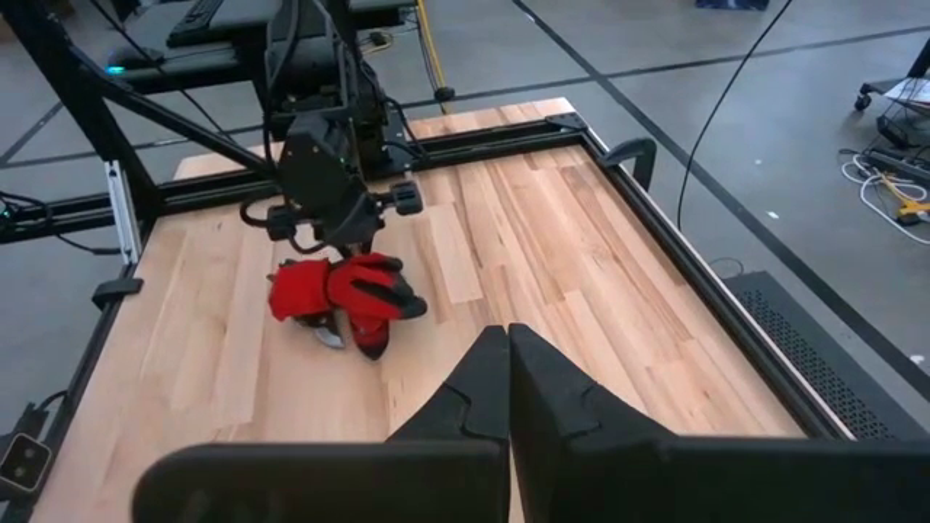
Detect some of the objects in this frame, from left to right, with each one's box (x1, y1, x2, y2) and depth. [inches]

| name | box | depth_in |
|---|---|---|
| black metal clamp | [92, 277, 144, 311] | 24.7 |
| red and black glove | [269, 254, 427, 359] | 20.2 |
| black metal clamp | [599, 138, 657, 192] | 29.6 |
| black perforated metal panel | [727, 273, 926, 439] | 25.2 |

